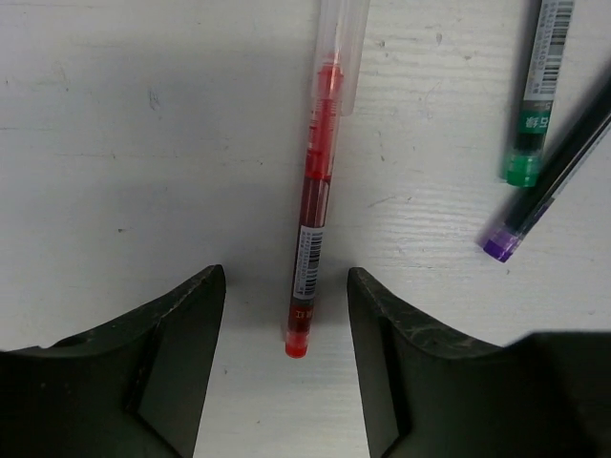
Q: What's the depth of pixel column 188, row 114 in this frame? Spell it out.
A: thirteen centimetres
Q: Compute the depth of pixel column 294, row 377 in camera coordinates. Spell it out.
A: seventeen centimetres
Q: Give the depth of pixel column 431, row 271 relative to the camera. Spell it out.
A: fifteen centimetres
Q: What is the true 3D distance from pixel column 285, row 374 to pixel column 356, row 302? Spell it out.
A: six centimetres
Q: How far is pixel column 352, row 26 from where the picture was taken? Spell it out.
A: twelve centimetres
